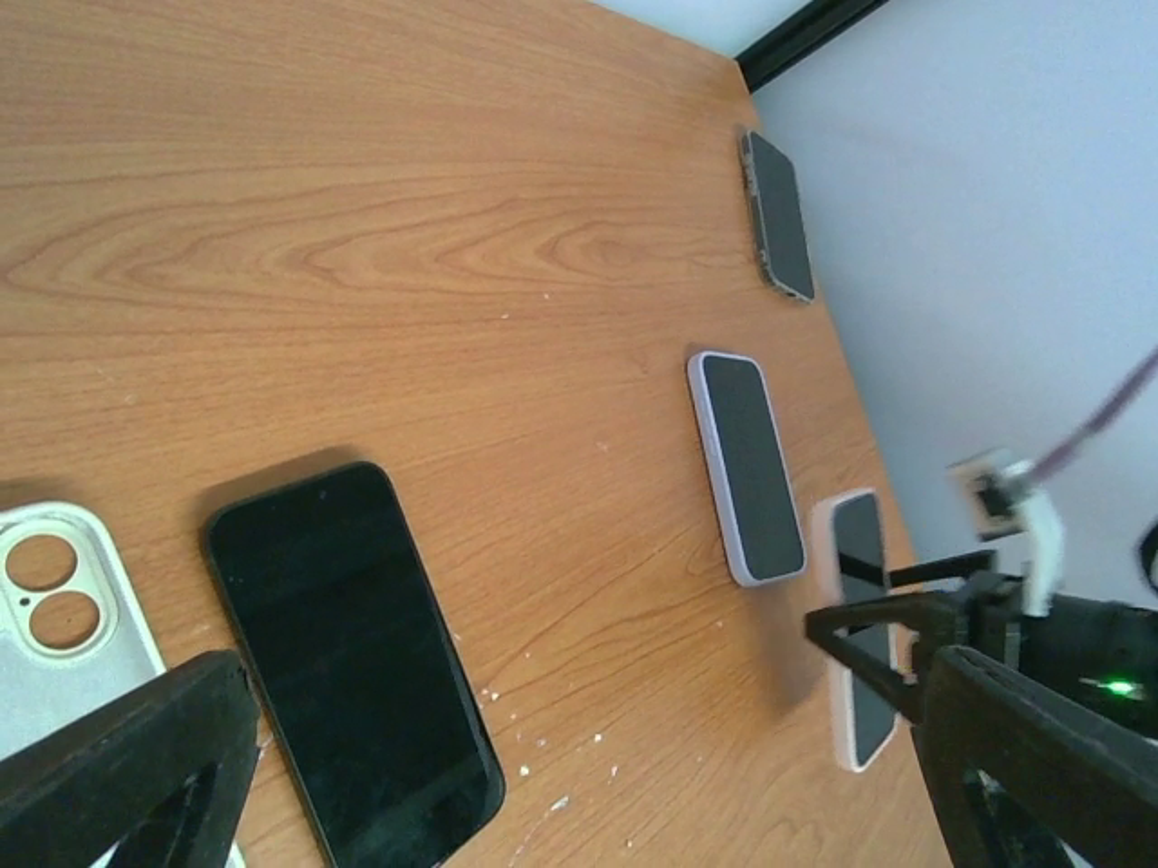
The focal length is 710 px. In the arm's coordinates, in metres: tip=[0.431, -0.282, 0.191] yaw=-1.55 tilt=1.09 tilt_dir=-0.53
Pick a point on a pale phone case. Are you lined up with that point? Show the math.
Pale phone case: pixel (49, 686)
Where the gripper would land if lowered straight down: (171, 724)
Offset right in the image ≈ -0.033 m
Offset up in the image ≈ 0.009 m
Image right, in the arm's axes = (cos(yaw), sin(yaw)) = (cos(-1.55), sin(-1.55)) = (0.021, -1.000)
Image up, in the arm's axes = (-sin(yaw), cos(yaw)) = (1.000, 0.021)
Move = offset right × image right + offset up × image up = -0.033 × (0.021, -1.000) + 0.009 × (1.000, 0.021) = (0.008, 0.033) m
New position = tip + move = (0.431, -0.282) + (0.008, 0.033) = (0.439, -0.249) m
Length of the move = √(0.008² + 0.033²) = 0.034 m
Lined up (within 0.02 m)? 0.034 ≥ 0.02, so no
